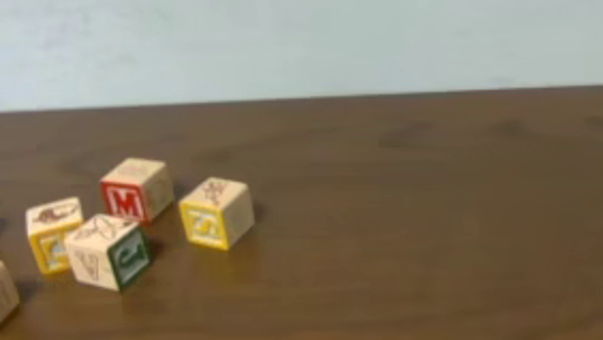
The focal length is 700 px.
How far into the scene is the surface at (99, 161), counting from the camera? Approx. 56.7 centimeters.
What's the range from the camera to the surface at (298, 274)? Approx. 40.7 centimeters.
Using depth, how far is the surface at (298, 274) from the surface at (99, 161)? Approx. 22.8 centimeters.
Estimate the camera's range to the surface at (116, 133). Approx. 60.8 centimeters.
